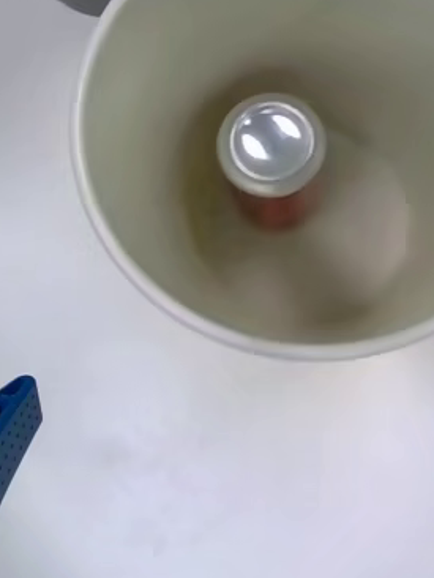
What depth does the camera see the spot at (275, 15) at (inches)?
Around 13.2 inches.
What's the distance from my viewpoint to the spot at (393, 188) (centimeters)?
Around 45.6 centimeters.
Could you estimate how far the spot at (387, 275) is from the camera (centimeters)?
Around 45.1 centimeters.
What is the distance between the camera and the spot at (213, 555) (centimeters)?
Around 46.1 centimeters.
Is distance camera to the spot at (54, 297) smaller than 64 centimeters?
Yep.
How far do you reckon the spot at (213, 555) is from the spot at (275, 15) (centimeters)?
Around 36.4 centimeters.
